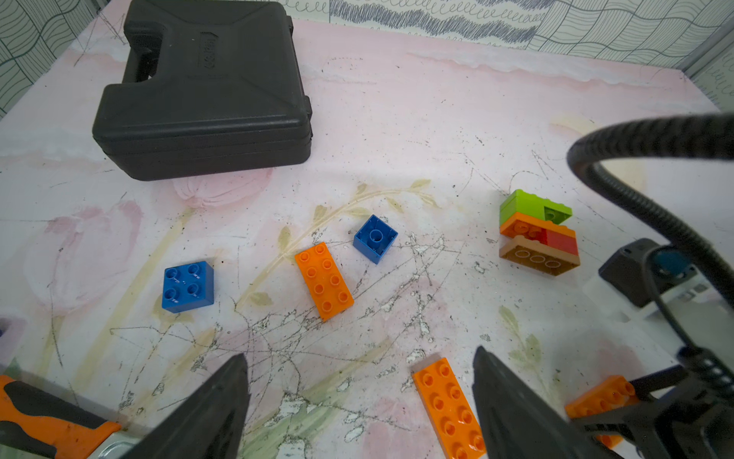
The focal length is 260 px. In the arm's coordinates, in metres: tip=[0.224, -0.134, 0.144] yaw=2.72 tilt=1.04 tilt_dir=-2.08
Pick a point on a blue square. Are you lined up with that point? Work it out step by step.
Blue square: pixel (187, 286)
Where the gripper would land if lowered vertically: (339, 384)
Offset right in the image ≈ -0.126 m
Offset up in the image ≈ 0.063 m
Image right, in the arm's axes = (cos(yaw), sin(yaw)) = (cos(2.72), sin(2.72)) = (-0.912, 0.409)
Image up, in the arm's axes = (-sin(yaw), cos(yaw)) = (-0.409, -0.912)
Move = offset right × image right + offset up × image up = -0.126 × (-0.912, 0.409) + 0.063 × (-0.409, -0.912) = (0.089, -0.109) m
New position = tip + move = (0.224, -0.134) + (0.089, -0.109) = (0.313, -0.243) m
Distance to move = √(0.089² + (-0.109)²) = 0.141 m
Lined up (within 0.02 m)? 0.141 ≥ 0.02, so no
